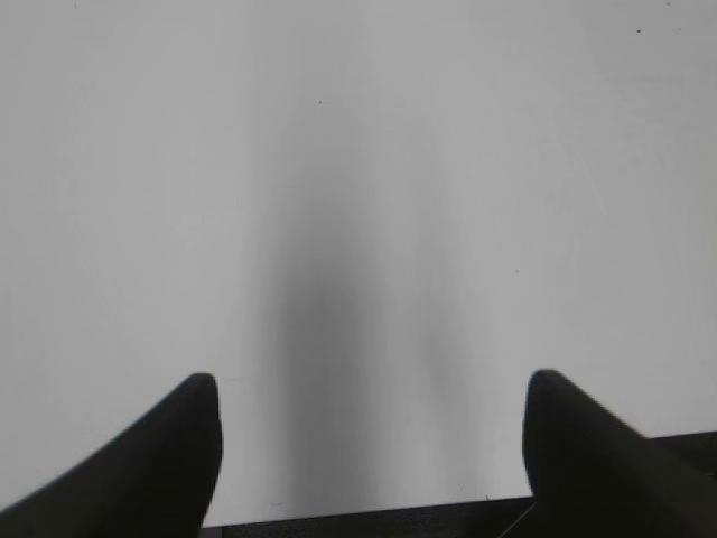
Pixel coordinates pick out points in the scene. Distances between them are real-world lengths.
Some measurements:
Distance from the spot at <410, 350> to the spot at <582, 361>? 10.9 centimetres
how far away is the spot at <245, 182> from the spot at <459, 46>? 19.0 centimetres
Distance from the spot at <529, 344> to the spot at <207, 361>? 21.9 centimetres
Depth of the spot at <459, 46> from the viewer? 41.6 centimetres
